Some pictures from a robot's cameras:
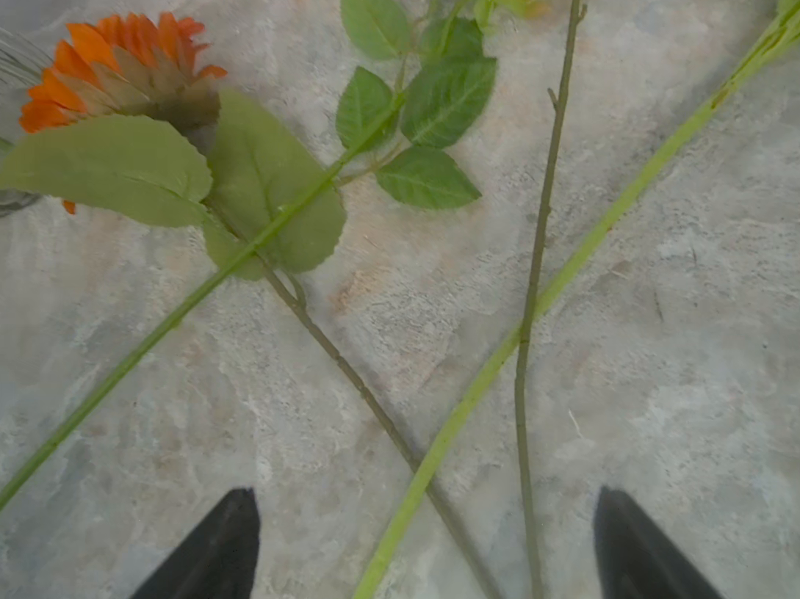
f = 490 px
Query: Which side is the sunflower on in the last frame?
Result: left
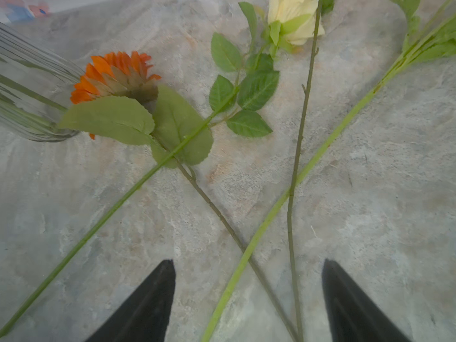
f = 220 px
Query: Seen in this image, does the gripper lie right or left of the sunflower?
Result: right
